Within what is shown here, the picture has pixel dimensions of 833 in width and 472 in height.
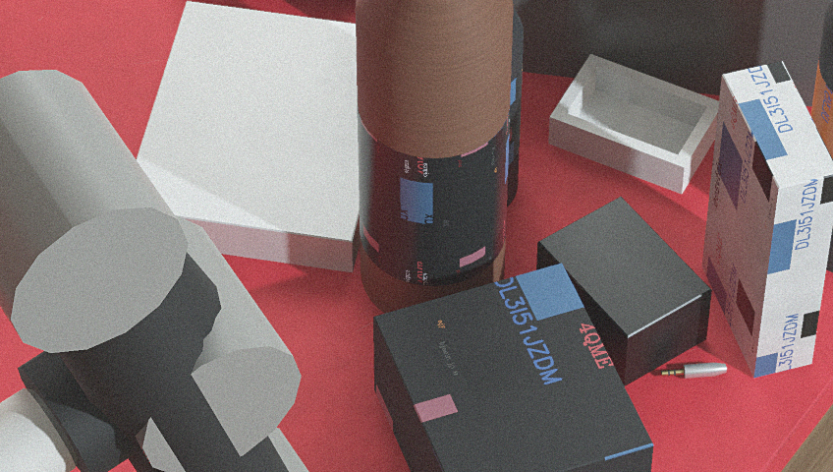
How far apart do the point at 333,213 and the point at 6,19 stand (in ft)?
0.95

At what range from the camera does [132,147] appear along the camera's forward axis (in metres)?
2.07

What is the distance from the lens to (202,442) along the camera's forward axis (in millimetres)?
1554

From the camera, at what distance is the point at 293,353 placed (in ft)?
6.44

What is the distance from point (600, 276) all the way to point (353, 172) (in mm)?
178

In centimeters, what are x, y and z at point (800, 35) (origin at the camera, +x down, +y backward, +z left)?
(-12.4, -204.3, -23.9)

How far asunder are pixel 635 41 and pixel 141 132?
31.7cm

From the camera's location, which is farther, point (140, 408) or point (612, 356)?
point (612, 356)

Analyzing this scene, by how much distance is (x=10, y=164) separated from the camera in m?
1.40

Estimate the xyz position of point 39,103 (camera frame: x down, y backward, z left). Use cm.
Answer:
(-5.7, -141.4, 16.2)

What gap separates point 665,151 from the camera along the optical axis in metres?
2.03

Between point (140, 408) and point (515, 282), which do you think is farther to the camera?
point (515, 282)

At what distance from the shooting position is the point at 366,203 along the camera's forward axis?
192.4cm

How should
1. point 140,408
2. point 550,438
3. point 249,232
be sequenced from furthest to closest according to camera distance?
point 249,232
point 550,438
point 140,408

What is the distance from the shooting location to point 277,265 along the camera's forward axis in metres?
2.01

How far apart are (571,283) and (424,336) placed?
0.09 m

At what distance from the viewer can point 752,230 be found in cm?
188.4

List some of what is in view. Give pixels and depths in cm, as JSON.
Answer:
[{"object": "tray", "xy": [635, 123], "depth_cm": 207.7}]
